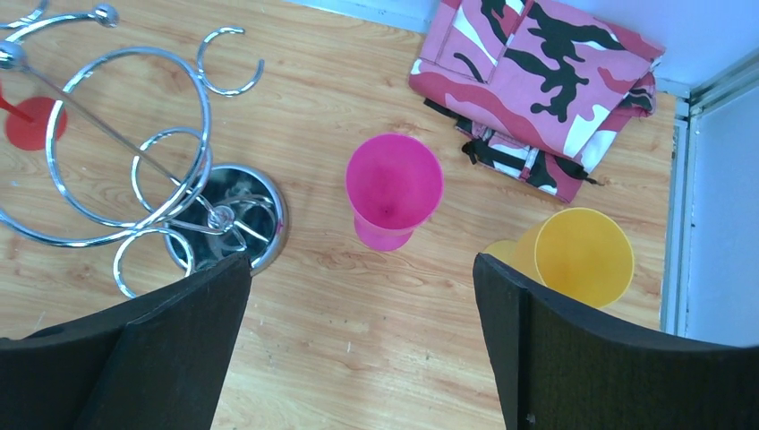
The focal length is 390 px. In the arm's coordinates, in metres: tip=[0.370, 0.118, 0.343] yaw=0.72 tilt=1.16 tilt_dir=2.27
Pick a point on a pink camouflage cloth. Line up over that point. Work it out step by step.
Pink camouflage cloth: at (533, 71)
Going straight down, the gripper lands at: (360, 308)
Offset right in the image ≈ 0.200 m
Offset up in the image ≈ 0.264 m
Image right, in the arm's axes = (cos(yaw), sin(yaw)) = (cos(0.72), sin(0.72)) = (0.752, 0.659)
Image up, in the arm's axes = (-sin(yaw), cos(yaw)) = (-0.659, 0.752)
Move = offset right × image right + offset up × image up = 0.200 × (0.752, 0.659) + 0.264 × (-0.659, 0.752) = (-0.024, 0.330) m
New position = tip + move = (0.370, 0.118) + (-0.024, 0.330) = (0.346, 0.448) m
Length of the move = √((-0.024)² + 0.330²) = 0.331 m
Lined up to begin with (within 0.02 m)? 0.331 ≥ 0.02, so no
